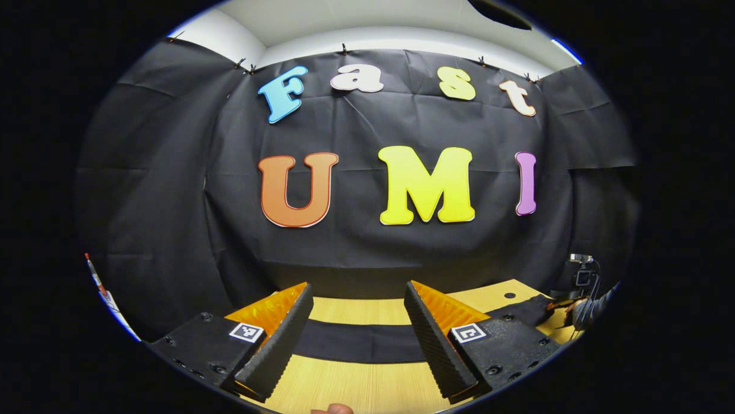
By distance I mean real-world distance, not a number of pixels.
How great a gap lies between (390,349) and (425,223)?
0.436 meters

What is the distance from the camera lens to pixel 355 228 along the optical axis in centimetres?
59.3

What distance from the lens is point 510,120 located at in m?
0.565

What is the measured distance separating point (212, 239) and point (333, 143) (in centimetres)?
63.3

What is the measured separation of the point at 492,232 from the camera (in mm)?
573

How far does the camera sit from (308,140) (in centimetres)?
62.6

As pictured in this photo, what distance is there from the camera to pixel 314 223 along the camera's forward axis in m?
0.600

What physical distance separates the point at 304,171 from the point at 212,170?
16.03 inches

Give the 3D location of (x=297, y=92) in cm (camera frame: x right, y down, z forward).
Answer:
(-29.6, -55.3, 62.9)

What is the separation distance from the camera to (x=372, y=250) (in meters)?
0.589

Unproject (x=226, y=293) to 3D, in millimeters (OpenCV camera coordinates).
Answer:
(-573, 403, 534)

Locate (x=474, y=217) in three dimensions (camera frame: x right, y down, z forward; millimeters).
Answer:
(366, 39, 574)

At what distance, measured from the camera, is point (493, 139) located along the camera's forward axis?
0.577 meters

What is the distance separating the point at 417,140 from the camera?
59.4 centimetres

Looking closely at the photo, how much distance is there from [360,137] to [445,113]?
347 mm

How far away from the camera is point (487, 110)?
583mm

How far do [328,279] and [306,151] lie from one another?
51.6cm

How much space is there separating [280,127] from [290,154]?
6.30 inches
